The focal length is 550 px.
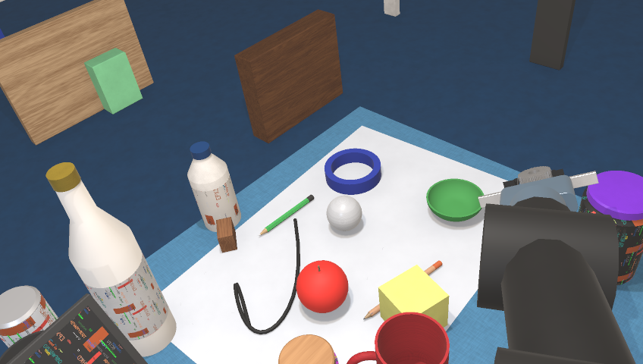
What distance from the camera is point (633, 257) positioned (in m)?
0.715

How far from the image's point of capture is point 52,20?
2608mm

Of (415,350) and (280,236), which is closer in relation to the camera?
(415,350)

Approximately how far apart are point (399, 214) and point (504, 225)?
45.1 cm

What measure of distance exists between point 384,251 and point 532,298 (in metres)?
0.483

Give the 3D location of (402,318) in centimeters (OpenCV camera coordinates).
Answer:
(9.4, 15.9, 64.5)

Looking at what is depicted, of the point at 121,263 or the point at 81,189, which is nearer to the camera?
the point at 81,189

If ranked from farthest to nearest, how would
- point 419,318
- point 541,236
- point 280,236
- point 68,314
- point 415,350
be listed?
point 280,236
point 415,350
point 419,318
point 68,314
point 541,236

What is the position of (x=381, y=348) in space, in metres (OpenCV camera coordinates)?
(0.070, 0.194, 0.648)

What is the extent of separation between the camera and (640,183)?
0.700 metres

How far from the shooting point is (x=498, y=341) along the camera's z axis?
713 mm

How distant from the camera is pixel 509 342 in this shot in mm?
369

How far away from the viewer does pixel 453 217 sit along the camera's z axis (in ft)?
2.786

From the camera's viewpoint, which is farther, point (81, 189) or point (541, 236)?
point (81, 189)

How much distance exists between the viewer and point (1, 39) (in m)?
2.502

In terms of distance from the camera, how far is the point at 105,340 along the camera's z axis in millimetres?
608

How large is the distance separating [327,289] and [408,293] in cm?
10.7

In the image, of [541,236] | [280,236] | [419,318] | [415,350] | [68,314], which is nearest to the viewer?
[541,236]

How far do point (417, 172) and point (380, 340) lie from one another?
0.410 metres

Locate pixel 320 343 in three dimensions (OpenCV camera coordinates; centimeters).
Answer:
(-0.1, 18.4, 63.4)

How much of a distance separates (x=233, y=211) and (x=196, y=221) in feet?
4.444

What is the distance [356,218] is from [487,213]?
0.404m

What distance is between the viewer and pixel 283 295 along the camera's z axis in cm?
81.0
